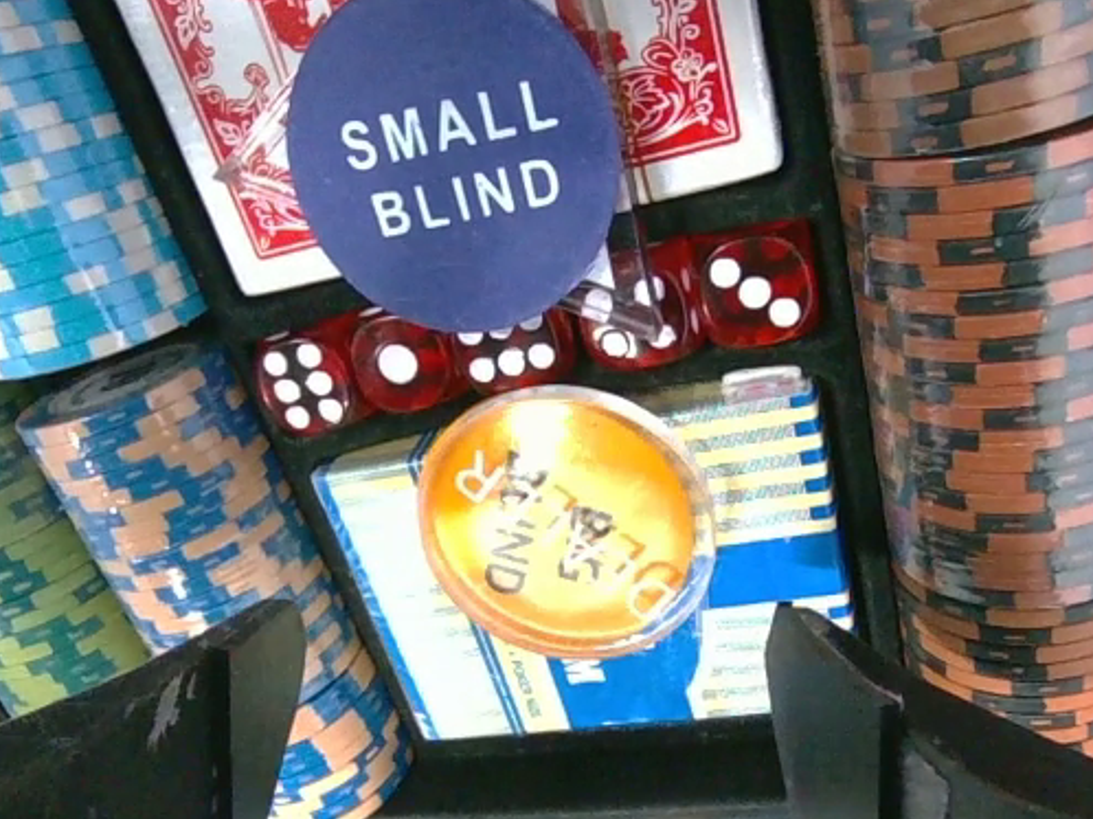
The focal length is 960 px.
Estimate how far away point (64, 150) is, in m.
0.140
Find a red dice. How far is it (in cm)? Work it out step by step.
Pixel: (402, 358)
Edges: (355, 369), (454, 349)
Size in the image = √((454 − 355)² + (369 − 349)²) = 101 px
True size ≈ 1.7 cm
Distance from the camera = focal length × true size ÷ size in the image = 960 × 1.7 ÷ 101 = 16.2 cm
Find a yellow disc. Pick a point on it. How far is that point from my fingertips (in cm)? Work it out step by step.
Where the fingertips would meet: at (535, 622), depth ≈ 14.9 cm
Yellow disc: at (565, 495), depth ≈ 15.8 cm
Ahead = object depth − fingertip depth = 15.8 − 14.9 = 0.9 cm
Right of the fingertips ≈ 0.5 cm
Down from the fingertips ≈ -2.0 cm
Straight-line distance = √(ahead² + right² + down²) = √(0.9² + 0.5² + (-2.0)²) = 2.2 cm
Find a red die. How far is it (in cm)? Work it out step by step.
Pixel: (758, 297)
Edges: (748, 228), (762, 346)
Size in the image = √((762 − 748)² + (346 − 228)²) = 119 px
True size ≈ 1.8 cm
Distance from the camera = focal length × true size ÷ size in the image = 960 × 1.8 ÷ 119 = 14.5 cm
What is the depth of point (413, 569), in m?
0.180
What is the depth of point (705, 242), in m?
0.142
